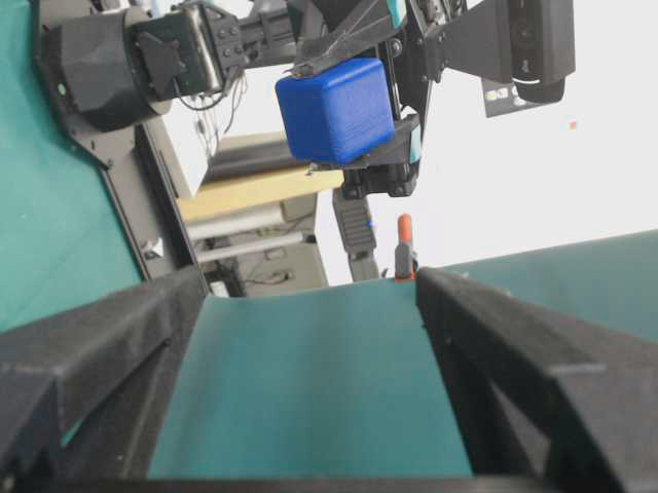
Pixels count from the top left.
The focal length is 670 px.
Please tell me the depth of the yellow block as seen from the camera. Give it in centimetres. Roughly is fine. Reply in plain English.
No yellow block in view, so I can't say.

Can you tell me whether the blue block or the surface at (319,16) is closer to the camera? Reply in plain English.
Of the blue block and the surface at (319,16), nearest the camera position is the blue block.

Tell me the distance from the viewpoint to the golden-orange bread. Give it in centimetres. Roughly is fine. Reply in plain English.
I don't see any golden-orange bread in this image.

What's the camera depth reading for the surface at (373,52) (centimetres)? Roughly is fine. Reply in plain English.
The surface at (373,52) sits 36 cm from the camera.

